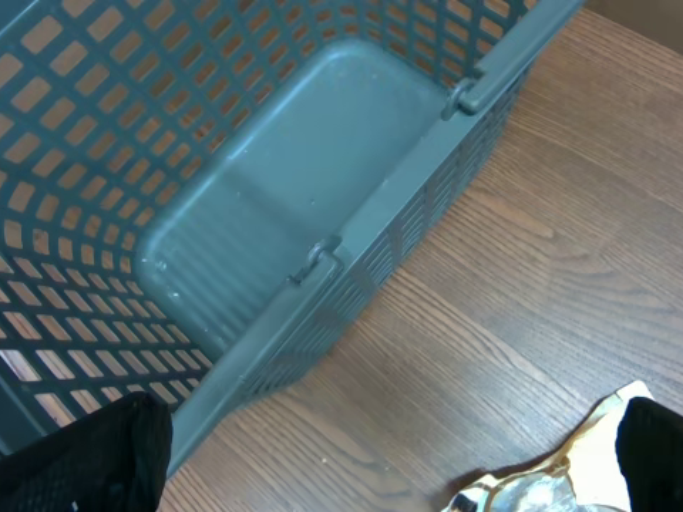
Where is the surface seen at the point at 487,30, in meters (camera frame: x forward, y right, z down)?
(0.386, 0.126, -0.194)

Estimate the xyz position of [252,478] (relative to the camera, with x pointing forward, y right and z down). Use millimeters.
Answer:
(452, -85, 215)

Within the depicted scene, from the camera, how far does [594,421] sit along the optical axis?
400 millimetres

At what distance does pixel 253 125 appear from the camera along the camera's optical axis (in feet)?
1.71

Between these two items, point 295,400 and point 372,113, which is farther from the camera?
point 372,113

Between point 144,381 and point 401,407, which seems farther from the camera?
point 401,407

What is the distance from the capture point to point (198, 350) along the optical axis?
18.05 inches

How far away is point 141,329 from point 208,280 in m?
0.10

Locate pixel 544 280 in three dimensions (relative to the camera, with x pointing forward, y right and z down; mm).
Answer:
(443, 202, 25)

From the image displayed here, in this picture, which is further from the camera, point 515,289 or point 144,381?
point 515,289

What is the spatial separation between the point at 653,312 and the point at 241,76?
1.527ft

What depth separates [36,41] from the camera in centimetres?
32.9

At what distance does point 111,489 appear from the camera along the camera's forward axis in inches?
3.36

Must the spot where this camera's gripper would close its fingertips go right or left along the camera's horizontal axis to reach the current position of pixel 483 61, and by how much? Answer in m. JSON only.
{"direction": "right", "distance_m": 0.058}

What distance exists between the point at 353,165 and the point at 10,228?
0.30 meters

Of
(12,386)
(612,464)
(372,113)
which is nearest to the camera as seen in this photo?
(12,386)

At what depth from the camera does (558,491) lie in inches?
15.19

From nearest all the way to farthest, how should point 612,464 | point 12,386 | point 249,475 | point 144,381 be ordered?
point 12,386 < point 144,381 < point 612,464 < point 249,475

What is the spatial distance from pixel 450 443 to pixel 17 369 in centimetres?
33.7

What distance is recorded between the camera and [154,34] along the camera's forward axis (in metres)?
0.38

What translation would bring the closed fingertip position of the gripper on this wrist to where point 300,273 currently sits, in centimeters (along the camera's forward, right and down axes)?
(10.1, -2.4, -2.7)

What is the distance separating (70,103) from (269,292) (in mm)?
232

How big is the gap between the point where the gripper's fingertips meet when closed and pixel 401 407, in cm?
36.6

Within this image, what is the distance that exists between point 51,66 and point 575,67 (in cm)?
49.8

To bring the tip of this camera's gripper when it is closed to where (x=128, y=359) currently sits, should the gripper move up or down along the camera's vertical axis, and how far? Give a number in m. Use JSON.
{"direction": "down", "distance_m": 0.040}

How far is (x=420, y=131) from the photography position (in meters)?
0.49

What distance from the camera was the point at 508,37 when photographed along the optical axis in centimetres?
21.1
